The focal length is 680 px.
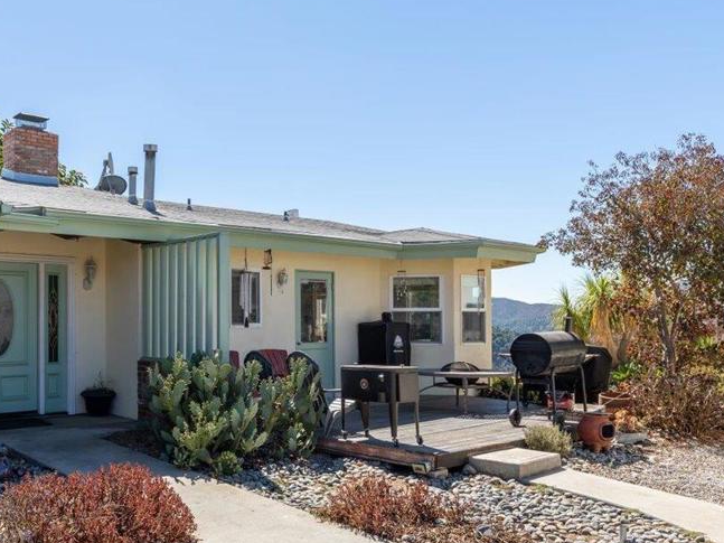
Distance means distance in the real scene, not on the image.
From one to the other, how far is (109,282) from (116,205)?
1137mm

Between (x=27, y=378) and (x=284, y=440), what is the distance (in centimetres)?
418

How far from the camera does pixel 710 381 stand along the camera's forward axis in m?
10.1

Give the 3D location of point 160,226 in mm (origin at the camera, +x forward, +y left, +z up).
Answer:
(8178, 2474, 546)

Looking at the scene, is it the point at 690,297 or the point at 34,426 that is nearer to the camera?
the point at 34,426

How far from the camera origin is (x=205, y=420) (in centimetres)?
653

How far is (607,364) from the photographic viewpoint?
35.1 ft

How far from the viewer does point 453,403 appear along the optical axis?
10.8 meters

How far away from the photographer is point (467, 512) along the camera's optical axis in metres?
5.39

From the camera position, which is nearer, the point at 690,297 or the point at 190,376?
the point at 190,376

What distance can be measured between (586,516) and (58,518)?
398 centimetres

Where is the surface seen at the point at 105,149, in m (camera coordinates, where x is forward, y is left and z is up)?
(14.24, 5.48, 2.60)

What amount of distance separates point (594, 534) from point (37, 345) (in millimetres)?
7321

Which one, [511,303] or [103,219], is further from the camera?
[511,303]

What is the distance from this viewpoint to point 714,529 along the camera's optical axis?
208 inches

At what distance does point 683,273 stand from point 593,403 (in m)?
2.31

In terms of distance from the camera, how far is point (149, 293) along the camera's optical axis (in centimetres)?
874

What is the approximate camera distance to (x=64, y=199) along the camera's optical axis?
8.76m

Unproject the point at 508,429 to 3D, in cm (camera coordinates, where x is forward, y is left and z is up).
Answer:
(821, -175, -191)

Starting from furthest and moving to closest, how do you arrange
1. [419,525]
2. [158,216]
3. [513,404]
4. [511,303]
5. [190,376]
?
[511,303]
[513,404]
[158,216]
[190,376]
[419,525]

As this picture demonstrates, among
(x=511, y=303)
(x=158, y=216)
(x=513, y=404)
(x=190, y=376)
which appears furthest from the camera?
(x=511, y=303)

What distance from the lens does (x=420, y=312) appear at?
11697 mm

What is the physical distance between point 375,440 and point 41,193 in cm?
570
